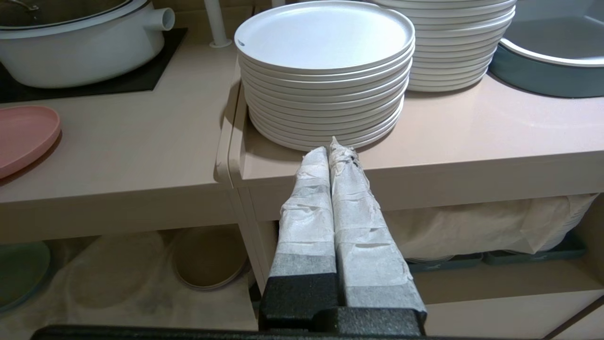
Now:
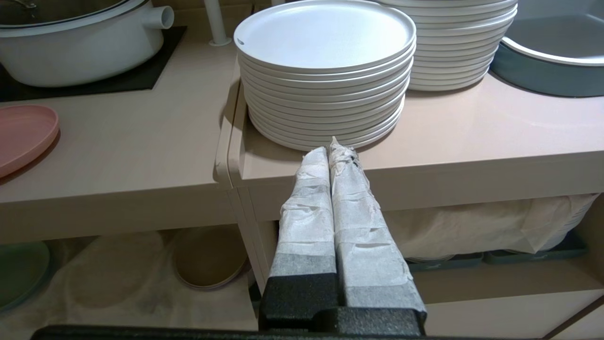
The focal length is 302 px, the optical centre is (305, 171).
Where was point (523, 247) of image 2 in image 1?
[522, 248]
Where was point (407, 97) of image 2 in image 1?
[406, 98]
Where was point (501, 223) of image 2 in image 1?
[500, 223]
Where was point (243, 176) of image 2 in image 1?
[244, 176]
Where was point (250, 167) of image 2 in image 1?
[251, 168]
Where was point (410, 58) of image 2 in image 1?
[409, 59]
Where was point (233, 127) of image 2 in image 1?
[233, 128]
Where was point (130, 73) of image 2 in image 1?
[131, 74]
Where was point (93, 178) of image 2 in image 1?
[95, 178]
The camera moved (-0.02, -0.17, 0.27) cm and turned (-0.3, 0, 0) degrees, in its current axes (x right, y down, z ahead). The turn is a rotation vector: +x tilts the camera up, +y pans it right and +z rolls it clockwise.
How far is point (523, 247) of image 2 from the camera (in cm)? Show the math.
In image 1: (522, 248)
Lens distortion: small
With the camera's turn undone = (522, 248) rotated by (0.3, 0, 0) degrees = (522, 246)
Parallax in x = 522 − 523 = -1 px, too small to triangulate
Estimated depth ≈ 66.0 cm
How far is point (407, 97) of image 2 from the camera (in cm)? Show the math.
In image 1: (406, 98)
Lens distortion: small
With the camera's turn undone = (406, 98) rotated by (0.3, 0, 0) degrees = (406, 96)
Parallax in x = 406 − 407 = -1 px, too small to triangulate
Estimated depth ≈ 46.3 cm
